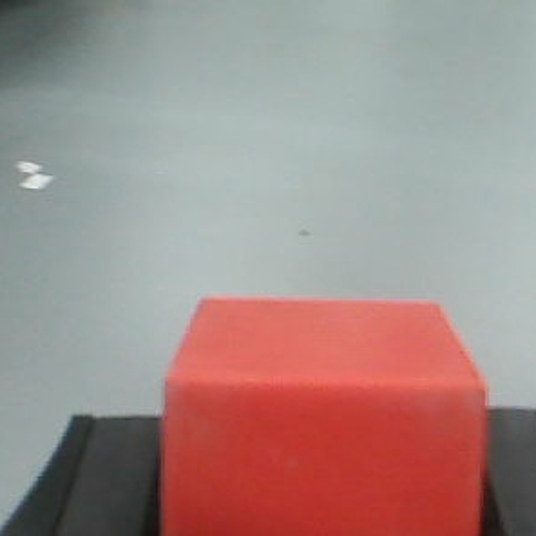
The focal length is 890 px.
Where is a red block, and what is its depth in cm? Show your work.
Location: (326, 419)
Endpoints: (163, 483), (480, 490)
Size in pixels = √((480 − 163)² + (490 − 483)²) = 317 px
True size ≈ 3.5 cm
Depth = focal length × true size / size in pixels = 890 × 3.5 / 317 = 9.8 cm
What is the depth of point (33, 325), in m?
1.667
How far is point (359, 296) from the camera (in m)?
1.742
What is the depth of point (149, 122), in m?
2.383
